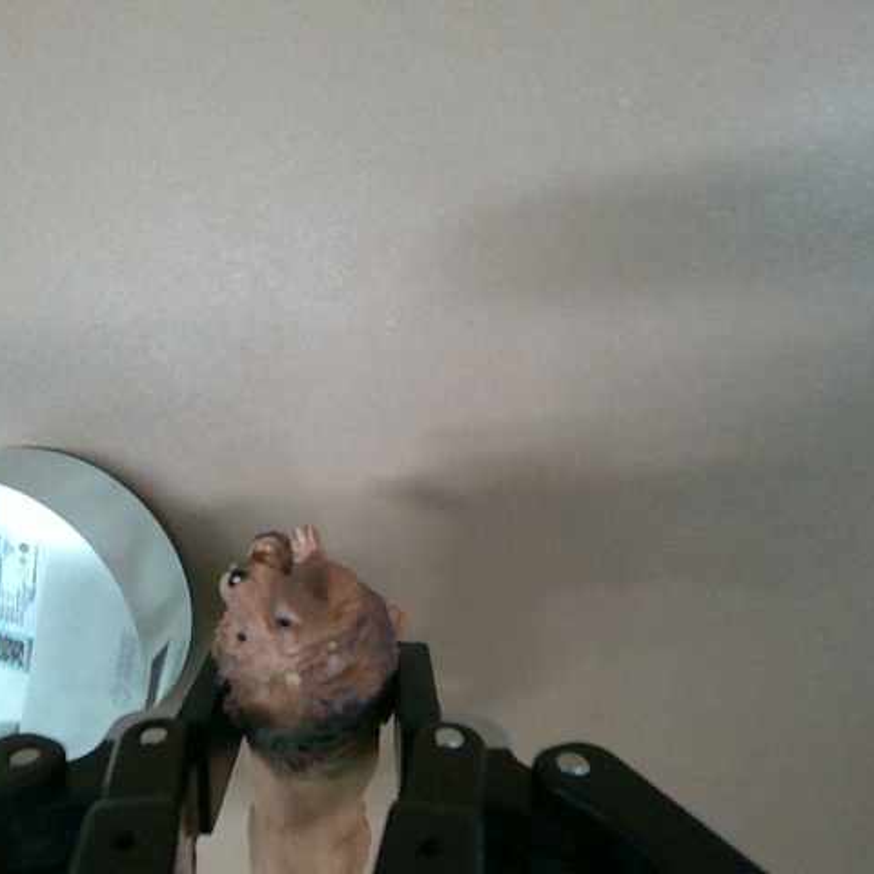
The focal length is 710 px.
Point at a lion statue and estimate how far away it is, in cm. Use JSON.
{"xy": [308, 636], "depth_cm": 11.6}
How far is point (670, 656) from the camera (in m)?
0.228
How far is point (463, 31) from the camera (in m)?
0.196
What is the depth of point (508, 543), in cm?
22.9
